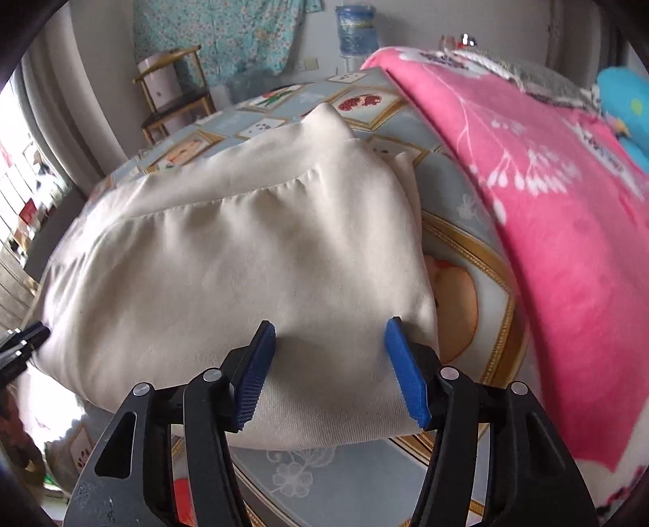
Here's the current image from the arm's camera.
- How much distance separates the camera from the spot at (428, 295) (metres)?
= 0.113
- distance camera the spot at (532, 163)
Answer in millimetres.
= 169
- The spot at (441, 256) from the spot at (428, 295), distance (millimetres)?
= 40
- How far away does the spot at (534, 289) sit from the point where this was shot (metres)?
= 0.137
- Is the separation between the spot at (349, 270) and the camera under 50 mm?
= No
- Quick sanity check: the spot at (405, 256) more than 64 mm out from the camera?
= Yes
